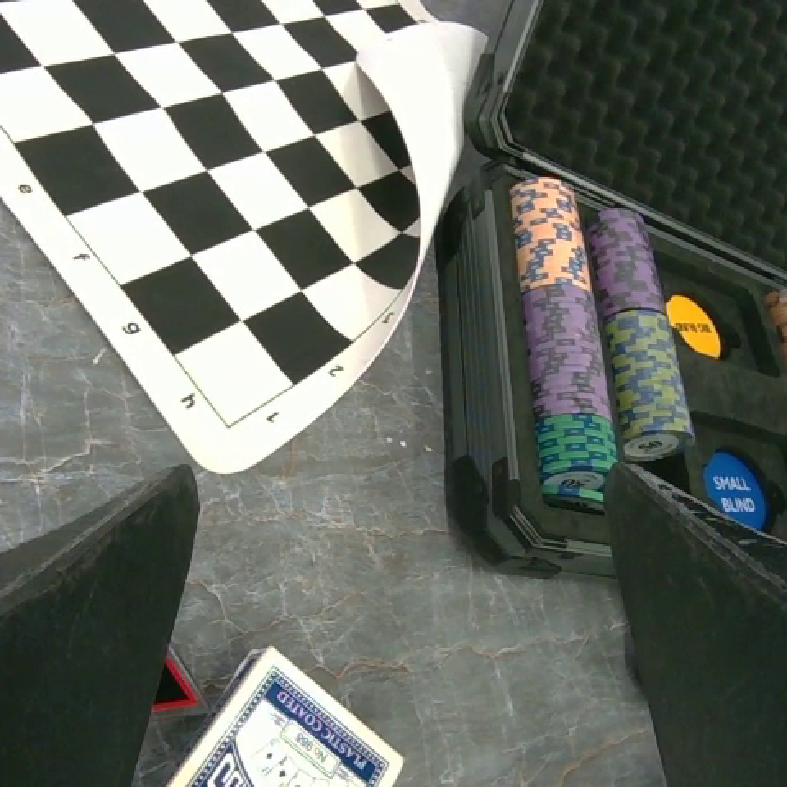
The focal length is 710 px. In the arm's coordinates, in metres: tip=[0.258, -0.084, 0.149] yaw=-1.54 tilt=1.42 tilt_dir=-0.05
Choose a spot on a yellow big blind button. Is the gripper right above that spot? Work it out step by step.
Yellow big blind button: pixel (691, 320)
Where the gripper would land: (211, 617)
Gap right in the picture ~ 0.260 m
Gap up in the picture ~ 0.199 m
Picture right, in the arm's axes = (cos(yaw), sin(yaw)) = (cos(-1.54), sin(-1.54)) = (0.031, -1.000)
Picture up, in the arm's axes = (-sin(yaw), cos(yaw)) = (1.000, 0.031)
Move = gap right * picture right + gap up * picture up = 0.260 * (0.031, -1.000) + 0.199 * (1.000, 0.031) = (0.207, -0.254) m
Target = tip + move = (0.258, -0.084) + (0.207, -0.254) = (0.465, -0.338) m
Distance to move = sqrt(0.207**2 + (-0.254)**2) = 0.328 m
Lined up (within 0.02 m)? 0.328 >= 0.02, so no
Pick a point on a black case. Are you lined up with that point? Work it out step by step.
Black case: pixel (738, 118)
Where the gripper would land: (211, 617)
Gap right in the picture ~ 0.268 m
Gap up in the picture ~ 0.320 m
Picture right, in the arm's axes = (cos(yaw), sin(yaw)) = (cos(-1.54), sin(-1.54)) = (0.031, -1.000)
Picture up, in the arm's axes = (-sin(yaw), cos(yaw)) = (1.000, 0.031)
Move = gap right * picture right + gap up * picture up = 0.268 * (0.031, -1.000) + 0.320 * (1.000, 0.031) = (0.328, -0.258) m
Target = tip + move = (0.258, -0.084) + (0.328, -0.258) = (0.586, -0.342) m
Distance to move = sqrt(0.328**2 + (-0.258)**2) = 0.417 m
Lined up (within 0.02 m)? 0.417 >= 0.02, so no
